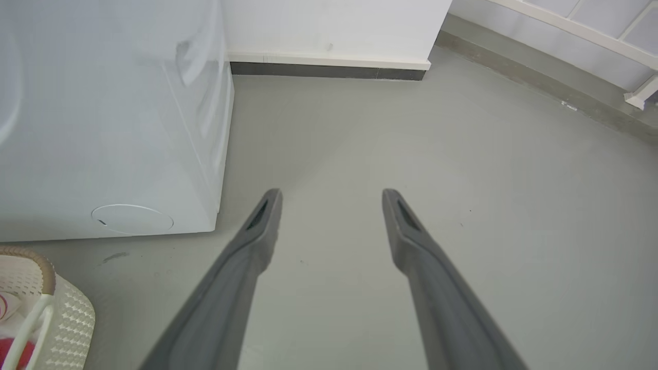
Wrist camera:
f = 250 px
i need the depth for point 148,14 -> approximately 0.238 m
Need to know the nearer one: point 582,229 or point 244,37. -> point 582,229
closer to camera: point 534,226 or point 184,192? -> point 184,192
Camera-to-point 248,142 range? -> approximately 0.672 m
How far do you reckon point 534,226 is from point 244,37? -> approximately 0.949 m
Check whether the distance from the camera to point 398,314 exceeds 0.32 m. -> yes
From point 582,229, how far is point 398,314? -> approximately 0.552 m
